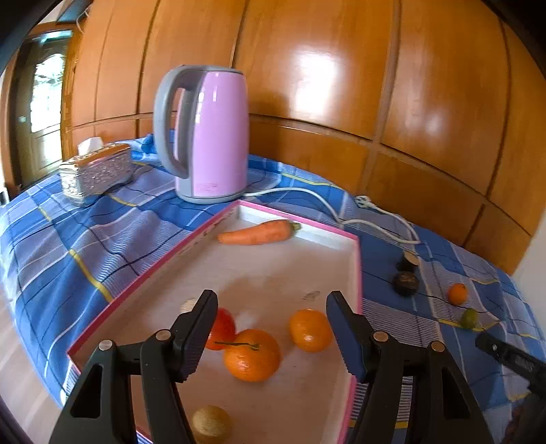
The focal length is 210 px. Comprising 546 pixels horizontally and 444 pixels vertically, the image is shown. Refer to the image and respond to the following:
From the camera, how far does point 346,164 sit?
0.467 meters

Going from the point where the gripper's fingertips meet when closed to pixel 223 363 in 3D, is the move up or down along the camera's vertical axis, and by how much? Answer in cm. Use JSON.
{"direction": "down", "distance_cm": 6.3}

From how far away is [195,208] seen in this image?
1.106ft

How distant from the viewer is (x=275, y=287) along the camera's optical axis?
0.220 m

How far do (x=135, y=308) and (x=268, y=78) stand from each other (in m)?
0.536

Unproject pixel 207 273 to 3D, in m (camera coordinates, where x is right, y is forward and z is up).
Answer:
(-0.069, 0.219, -0.038)

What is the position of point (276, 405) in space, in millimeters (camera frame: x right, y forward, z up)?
(4, 116, -121)

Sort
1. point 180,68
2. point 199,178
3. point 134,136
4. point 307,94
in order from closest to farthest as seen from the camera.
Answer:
point 180,68, point 199,178, point 307,94, point 134,136

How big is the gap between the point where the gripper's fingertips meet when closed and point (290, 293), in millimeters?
91

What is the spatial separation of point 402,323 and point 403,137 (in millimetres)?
418

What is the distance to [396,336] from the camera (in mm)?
185

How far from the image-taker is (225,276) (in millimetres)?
221

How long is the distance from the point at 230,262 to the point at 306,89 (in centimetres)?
43.1

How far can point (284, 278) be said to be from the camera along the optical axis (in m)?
0.234

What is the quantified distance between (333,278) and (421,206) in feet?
1.313

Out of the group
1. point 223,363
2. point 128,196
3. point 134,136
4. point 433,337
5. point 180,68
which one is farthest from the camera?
point 134,136

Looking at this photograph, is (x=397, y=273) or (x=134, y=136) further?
(x=134, y=136)

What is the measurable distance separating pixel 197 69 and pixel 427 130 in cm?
50.1

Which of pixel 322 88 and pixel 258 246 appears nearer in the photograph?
pixel 258 246

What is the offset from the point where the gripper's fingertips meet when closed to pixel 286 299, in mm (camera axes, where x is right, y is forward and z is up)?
(16, 78, -28)

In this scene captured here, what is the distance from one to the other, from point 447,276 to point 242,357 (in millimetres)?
406

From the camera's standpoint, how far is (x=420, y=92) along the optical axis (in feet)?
1.005

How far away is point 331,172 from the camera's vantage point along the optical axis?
1.603 feet

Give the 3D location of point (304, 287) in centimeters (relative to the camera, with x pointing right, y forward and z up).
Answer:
(3.7, 22.5, -5.5)

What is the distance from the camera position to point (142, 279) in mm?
160

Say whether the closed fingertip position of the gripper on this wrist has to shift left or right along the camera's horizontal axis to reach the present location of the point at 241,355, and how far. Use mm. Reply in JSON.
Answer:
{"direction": "left", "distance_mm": 19}

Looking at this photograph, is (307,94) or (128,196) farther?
(307,94)
